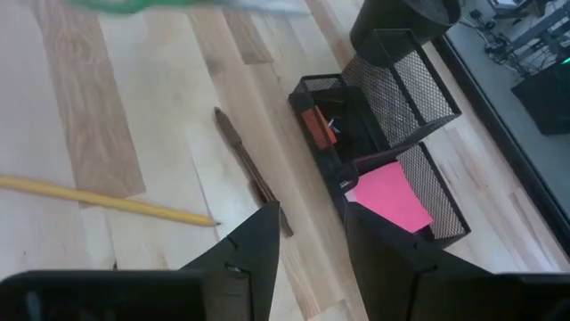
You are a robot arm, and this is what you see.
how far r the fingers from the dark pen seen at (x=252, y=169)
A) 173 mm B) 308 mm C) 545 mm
A
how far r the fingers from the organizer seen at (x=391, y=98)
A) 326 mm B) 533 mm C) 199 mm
C
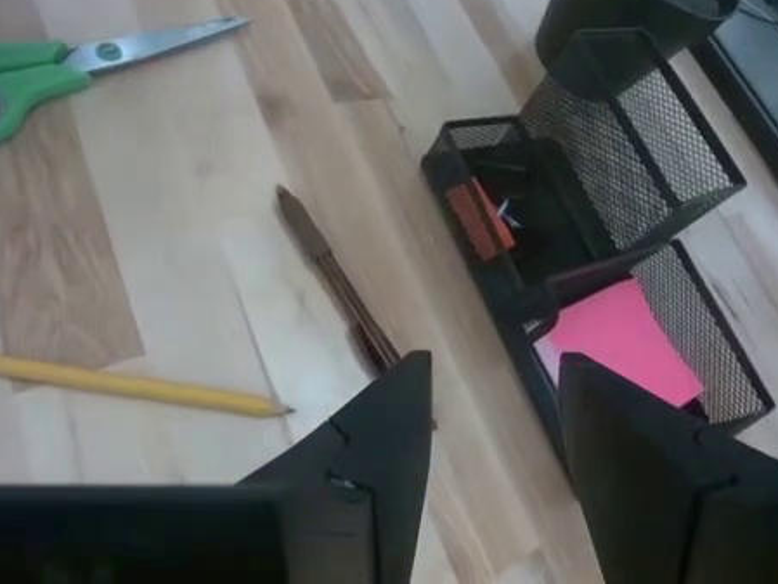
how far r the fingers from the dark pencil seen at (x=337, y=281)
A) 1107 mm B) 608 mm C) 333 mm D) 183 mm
D
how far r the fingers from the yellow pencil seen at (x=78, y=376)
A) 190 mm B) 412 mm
A
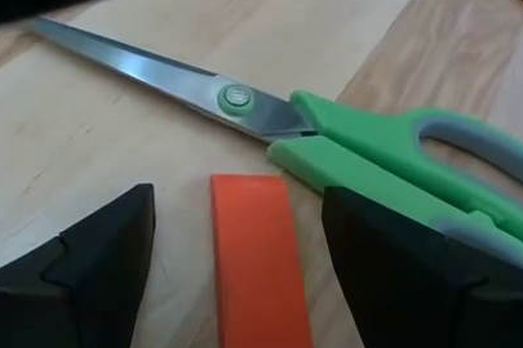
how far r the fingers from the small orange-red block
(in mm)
18 mm
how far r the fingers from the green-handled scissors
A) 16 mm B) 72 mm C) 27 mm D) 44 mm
D
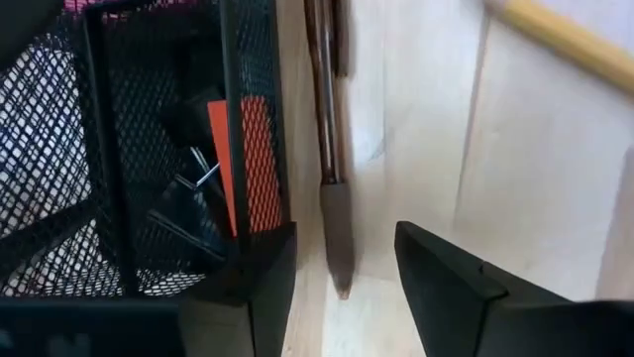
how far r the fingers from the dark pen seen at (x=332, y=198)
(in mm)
17 mm
